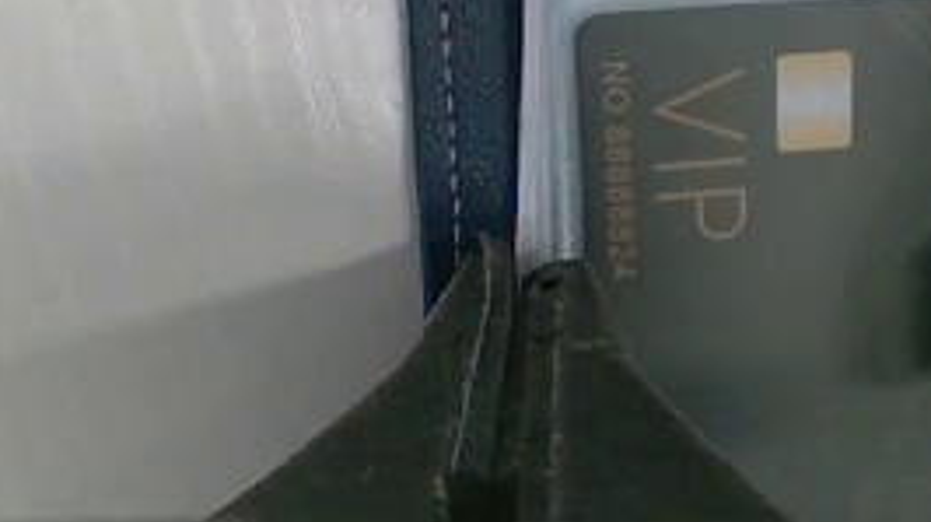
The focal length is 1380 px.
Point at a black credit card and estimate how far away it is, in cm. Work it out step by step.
Location: (813, 173)
Edges: (810, 0), (838, 423)
Apparent span = √((838 − 810)² + (423 − 0)²) = 424 px
True span ≈ 5.0 cm
Distance = focal length × true span / apparent span = 1380 × 5.0 / 424 = 16.3 cm
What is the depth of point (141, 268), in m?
0.139
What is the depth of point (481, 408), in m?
0.099
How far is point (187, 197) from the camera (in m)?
0.139
